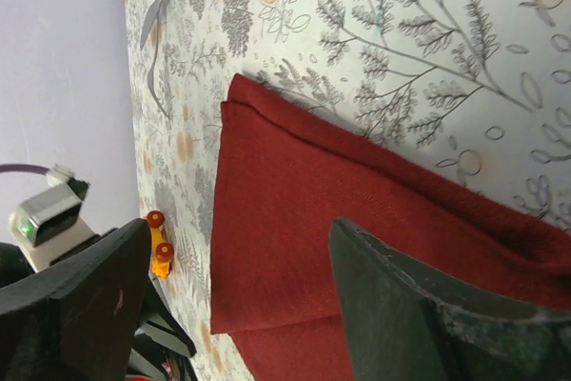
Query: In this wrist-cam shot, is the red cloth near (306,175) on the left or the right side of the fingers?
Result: right
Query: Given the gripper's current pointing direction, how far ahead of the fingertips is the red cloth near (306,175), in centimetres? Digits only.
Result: 6
